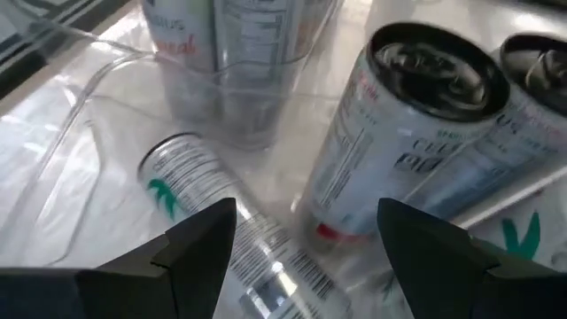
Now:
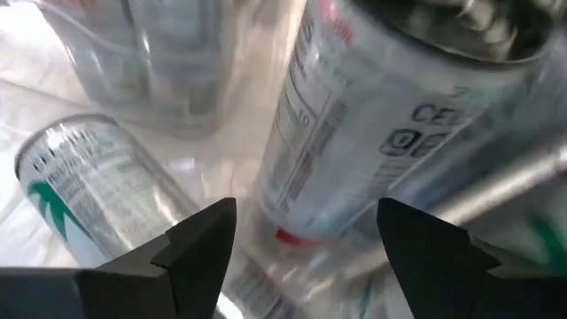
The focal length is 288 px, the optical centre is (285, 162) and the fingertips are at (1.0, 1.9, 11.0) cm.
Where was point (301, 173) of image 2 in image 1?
[340, 181]
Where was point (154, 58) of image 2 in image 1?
[231, 91]
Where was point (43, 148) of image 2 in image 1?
[160, 156]
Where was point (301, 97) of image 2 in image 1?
[345, 129]
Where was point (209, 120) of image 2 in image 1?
[267, 137]
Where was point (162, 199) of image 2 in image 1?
[241, 197]
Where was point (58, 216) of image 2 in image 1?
[169, 205]
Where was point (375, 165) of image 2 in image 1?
[392, 177]
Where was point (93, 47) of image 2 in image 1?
[186, 81]
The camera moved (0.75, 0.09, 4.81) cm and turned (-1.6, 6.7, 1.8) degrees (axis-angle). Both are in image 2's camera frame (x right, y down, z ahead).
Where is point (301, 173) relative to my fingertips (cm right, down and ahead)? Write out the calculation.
In image 1: (340, 181)
Lens distortion: small
With the camera's turn undone = (340, 181) rotated by (1.6, -6.7, -1.8) degrees = (306, 172)
Shift in x = 306 - 301 = 5 px, too small to triangulate
Depth ≈ 11.4 cm
Right of the camera = (x - centre x) * depth / focal length = (301 - 285) * 11.4 / 288 = 0.6 cm
Down from the camera = (y - centre y) * depth / focal length = (173 - 162) * 11.4 / 288 = 0.4 cm
From the fingertips = (right, down, depth) - fingertips = (0.6, 0.4, 11.4) - (1.0, 1.9, 11.0) = (-0.4, -1.5, 0.4) cm
Between the fingers? maybe
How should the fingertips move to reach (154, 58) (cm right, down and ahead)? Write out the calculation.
In image 1: (231, 91)
Lens distortion: small
With the camera's turn undone = (231, 91) rotated by (1.6, -6.7, -1.8) degrees = (192, 82)
Shift in x = 192 - 154 = 38 px
Pixels from centre = 192 - 285 = -93 px
Depth = (focal length * move right - pixels from centre * move ahead) / shift = (288 * 0.75 - (-93) * 4.81) / 38 = (216 - (-447.33)) / 38 = 663.33 / 38 = 17.5 cm
Right of the camera = (x - centre x) * depth / focal length = (154 - 285) * 17.5 / 288 = -8.0 cm
Down from the camera = (y - centre y) * depth / focal length = (58 - 162) * 17.5 / 288 = -6.3 cm
From the fingertips = (right, down, depth) - fingertips = (-8.0, -6.3, 17.5) - (1.0, 1.9, 11.0) = (-9.0, -8.2, 6.5) cm
Between the fingers? no
